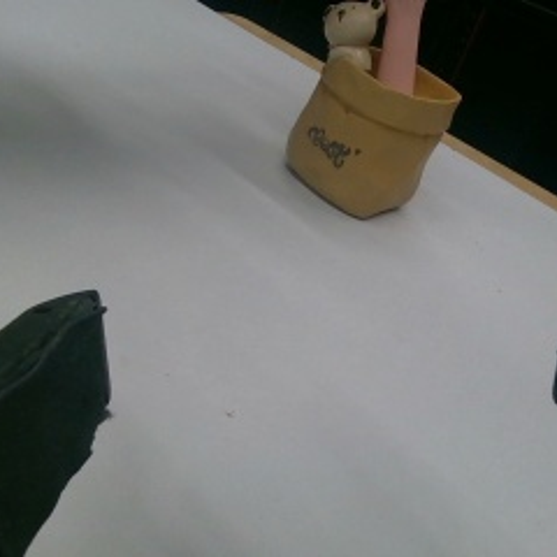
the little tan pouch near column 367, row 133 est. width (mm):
75
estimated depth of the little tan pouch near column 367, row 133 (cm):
27.0
